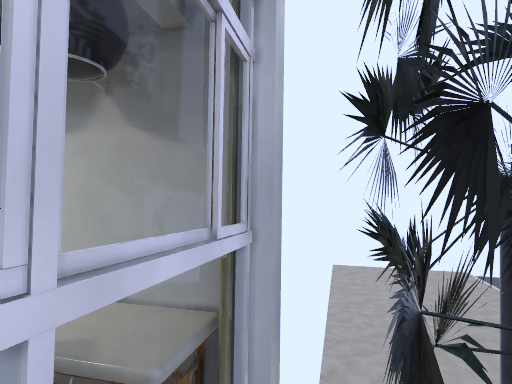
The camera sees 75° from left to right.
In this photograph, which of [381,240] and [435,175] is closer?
[435,175]

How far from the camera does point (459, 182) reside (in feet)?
3.56

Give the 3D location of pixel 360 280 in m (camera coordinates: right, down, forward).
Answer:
(3.786, 3.206, 12.181)

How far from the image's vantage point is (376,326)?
298.19 inches

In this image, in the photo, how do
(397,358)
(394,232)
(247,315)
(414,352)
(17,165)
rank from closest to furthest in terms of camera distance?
(17,165) < (414,352) < (397,358) < (247,315) < (394,232)

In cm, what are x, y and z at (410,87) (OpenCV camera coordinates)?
(82.6, -55.9, 179.8)

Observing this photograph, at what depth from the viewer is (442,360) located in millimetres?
5954

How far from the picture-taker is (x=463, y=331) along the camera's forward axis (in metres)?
7.36

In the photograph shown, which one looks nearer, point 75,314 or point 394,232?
point 75,314

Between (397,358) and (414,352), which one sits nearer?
(414,352)

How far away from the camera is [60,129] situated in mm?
552

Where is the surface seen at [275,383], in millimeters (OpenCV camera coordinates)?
(107, 1049, 1842)

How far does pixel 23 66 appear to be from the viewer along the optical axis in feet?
1.62

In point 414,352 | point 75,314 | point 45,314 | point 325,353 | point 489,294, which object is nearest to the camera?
point 45,314

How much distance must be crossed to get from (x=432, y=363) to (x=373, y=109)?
1064 mm

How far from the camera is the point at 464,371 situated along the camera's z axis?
18.271 ft

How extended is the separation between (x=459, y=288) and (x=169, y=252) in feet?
3.71

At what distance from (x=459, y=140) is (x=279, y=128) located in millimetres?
994

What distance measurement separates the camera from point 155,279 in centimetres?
83.8

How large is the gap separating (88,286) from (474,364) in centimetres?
109.0

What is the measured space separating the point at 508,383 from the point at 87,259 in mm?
2443

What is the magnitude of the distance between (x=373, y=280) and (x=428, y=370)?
12084mm

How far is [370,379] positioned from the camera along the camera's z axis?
207.20 inches
